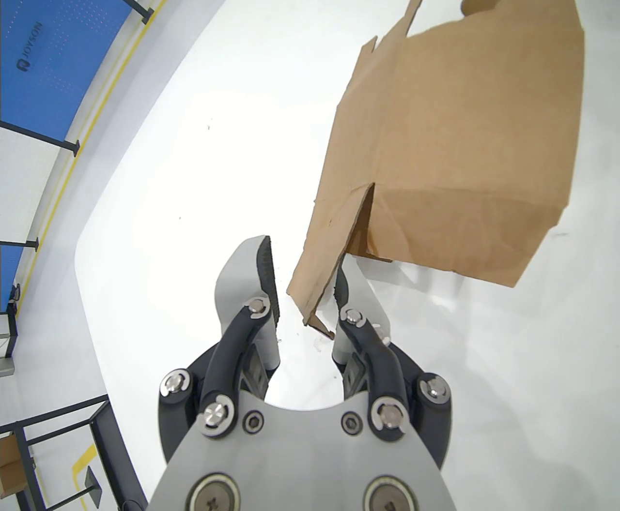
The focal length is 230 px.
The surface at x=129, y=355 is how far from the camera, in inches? About 12.3in
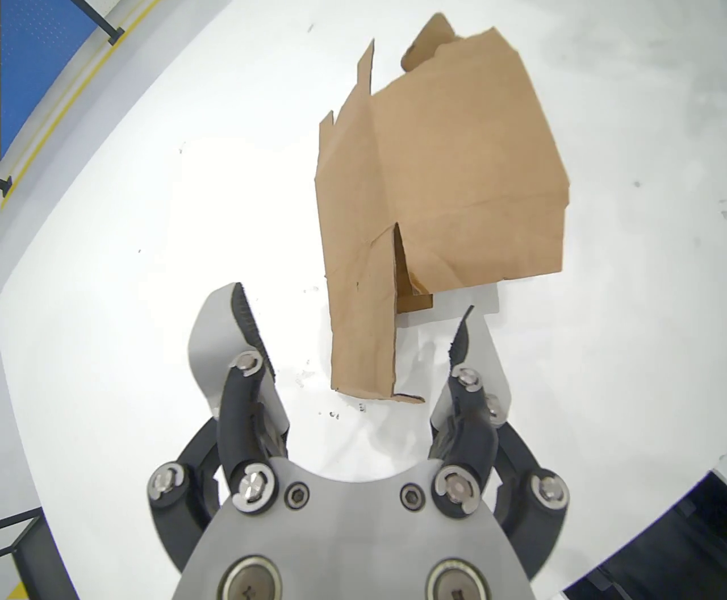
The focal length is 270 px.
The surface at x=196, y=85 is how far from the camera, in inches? About 11.1in
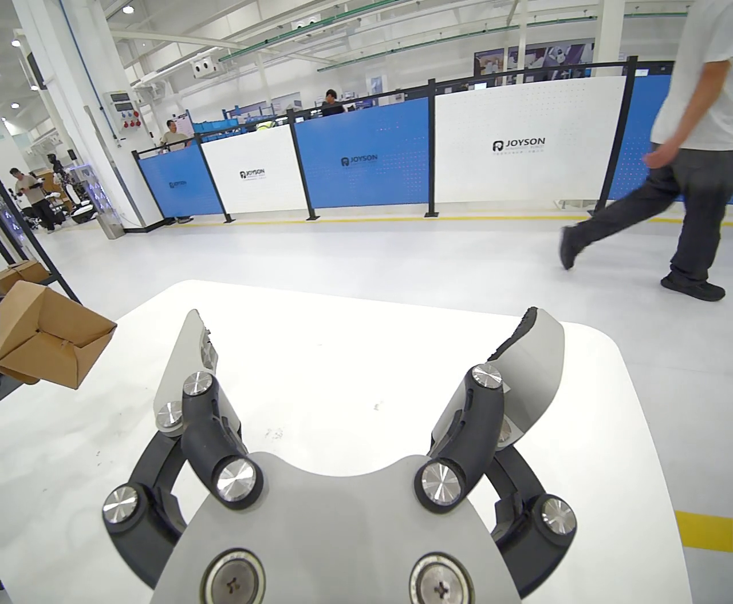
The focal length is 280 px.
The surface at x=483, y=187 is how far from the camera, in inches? About 94.0in
